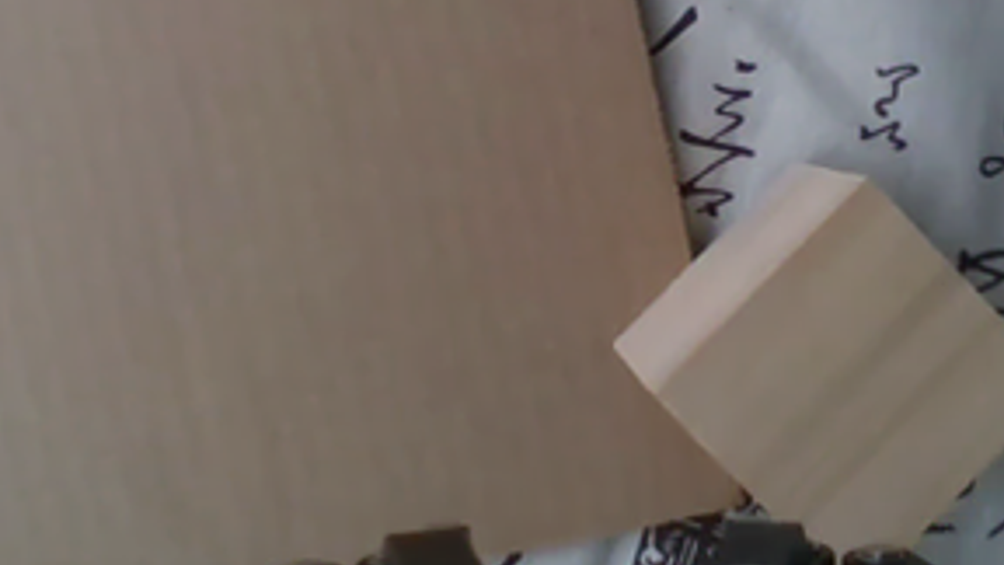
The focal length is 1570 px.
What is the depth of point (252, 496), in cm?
35.8
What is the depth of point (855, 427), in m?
0.307
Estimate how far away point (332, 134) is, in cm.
35.7
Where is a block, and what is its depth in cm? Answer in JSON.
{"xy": [817, 350], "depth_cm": 30.6}
